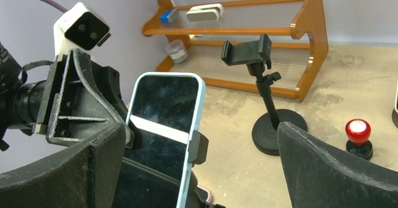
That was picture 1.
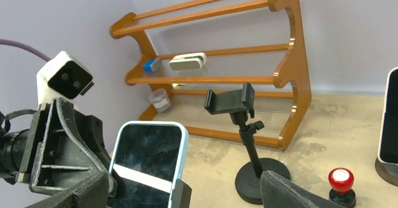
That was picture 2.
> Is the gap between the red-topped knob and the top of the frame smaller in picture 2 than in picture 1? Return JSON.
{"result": "no"}
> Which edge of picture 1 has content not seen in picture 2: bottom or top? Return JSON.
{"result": "bottom"}
